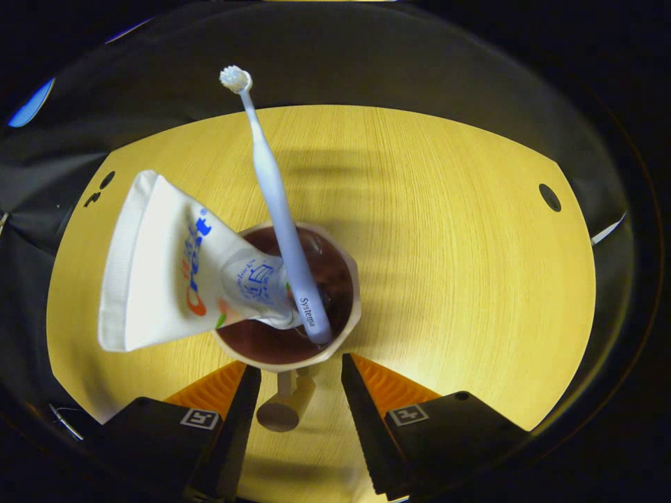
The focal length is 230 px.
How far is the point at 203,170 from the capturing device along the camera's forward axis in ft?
0.85

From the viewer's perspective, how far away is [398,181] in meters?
0.24

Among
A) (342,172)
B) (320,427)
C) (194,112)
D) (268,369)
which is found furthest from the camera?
(194,112)

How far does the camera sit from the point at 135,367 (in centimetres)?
15.9

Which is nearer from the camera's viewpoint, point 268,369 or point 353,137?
point 268,369

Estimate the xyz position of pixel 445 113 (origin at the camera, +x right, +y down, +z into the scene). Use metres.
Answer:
(0.199, -0.258, 0.276)

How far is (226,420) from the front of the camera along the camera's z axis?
5.7cm

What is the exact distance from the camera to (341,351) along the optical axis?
180 millimetres

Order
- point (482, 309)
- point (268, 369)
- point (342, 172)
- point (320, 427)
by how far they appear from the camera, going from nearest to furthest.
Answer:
point (268, 369), point (320, 427), point (482, 309), point (342, 172)

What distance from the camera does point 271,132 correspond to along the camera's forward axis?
27.8 centimetres

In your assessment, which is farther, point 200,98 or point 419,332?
point 200,98

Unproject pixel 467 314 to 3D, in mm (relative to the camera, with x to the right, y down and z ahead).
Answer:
(132, 66, 185)

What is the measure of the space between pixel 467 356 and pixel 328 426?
0.15 meters

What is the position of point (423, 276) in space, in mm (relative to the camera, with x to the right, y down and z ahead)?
(83, 26, 200)

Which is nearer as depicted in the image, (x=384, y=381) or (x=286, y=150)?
(x=384, y=381)

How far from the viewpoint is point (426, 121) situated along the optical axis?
0.920 ft

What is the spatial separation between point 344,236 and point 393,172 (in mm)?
109

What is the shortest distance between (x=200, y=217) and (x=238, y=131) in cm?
32.4

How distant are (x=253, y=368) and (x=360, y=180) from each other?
0.22m

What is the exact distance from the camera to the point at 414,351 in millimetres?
177

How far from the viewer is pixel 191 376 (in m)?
0.16

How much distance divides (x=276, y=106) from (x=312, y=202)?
0.825 ft

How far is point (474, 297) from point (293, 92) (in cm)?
39.5
